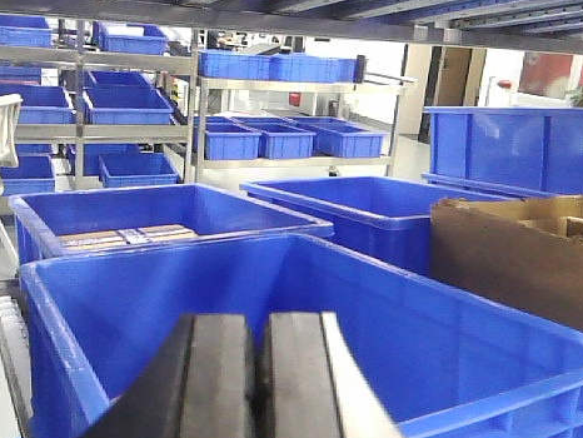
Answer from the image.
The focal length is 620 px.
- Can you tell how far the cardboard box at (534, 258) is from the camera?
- About 70.6cm from the camera.
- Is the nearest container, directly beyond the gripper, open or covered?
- The nearest container is open at the top.
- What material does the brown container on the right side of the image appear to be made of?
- Cardboard
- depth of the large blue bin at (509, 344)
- I'd say 48.9cm.
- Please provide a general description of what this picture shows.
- The picture shows a gripper in front of several large blue bins and a brown cardboard box, with metal shelves holding more blue bins in the background.
